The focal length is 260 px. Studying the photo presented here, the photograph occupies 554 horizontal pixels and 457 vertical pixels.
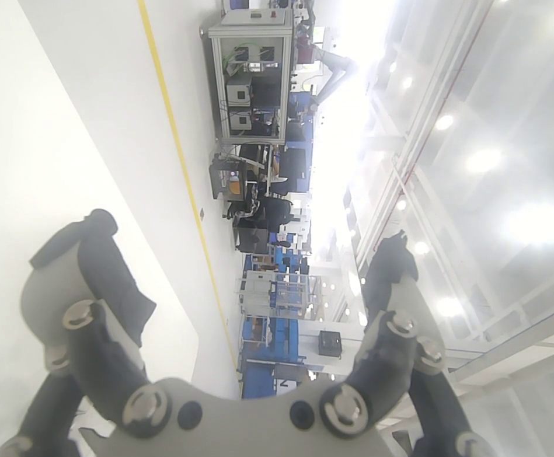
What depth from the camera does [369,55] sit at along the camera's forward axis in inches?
359.98

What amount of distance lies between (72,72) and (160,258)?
1.280m

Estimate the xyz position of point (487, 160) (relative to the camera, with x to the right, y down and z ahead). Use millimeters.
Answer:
(4956, -1614, 6781)

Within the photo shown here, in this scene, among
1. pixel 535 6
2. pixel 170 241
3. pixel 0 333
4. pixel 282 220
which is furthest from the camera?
pixel 535 6

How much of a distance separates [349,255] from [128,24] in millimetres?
8906

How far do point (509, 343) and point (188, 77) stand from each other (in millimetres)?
7301

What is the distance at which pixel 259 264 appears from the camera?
23.012ft

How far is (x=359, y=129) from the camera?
9465 mm

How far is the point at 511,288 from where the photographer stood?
19.727 feet

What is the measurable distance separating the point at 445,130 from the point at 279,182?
665.0 cm

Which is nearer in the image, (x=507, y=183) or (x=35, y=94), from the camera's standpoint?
(x=35, y=94)

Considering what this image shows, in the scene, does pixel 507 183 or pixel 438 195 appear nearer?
pixel 507 183

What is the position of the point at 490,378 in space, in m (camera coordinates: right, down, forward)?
(4.618, 3.307, 6.230)

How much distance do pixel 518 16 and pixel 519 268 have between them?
18.476 ft

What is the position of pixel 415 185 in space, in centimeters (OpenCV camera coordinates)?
(436.2, -138.7, 889.7)

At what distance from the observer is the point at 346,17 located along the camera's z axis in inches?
336.13

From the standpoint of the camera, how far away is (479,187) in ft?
22.683

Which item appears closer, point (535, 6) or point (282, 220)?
point (282, 220)

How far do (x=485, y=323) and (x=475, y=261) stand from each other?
1421mm

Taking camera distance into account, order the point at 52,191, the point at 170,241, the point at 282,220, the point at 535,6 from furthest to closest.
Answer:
1. the point at 535,6
2. the point at 282,220
3. the point at 170,241
4. the point at 52,191

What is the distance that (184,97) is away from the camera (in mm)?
2257

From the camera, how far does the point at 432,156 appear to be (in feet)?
27.881

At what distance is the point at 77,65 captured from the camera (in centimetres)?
106.5
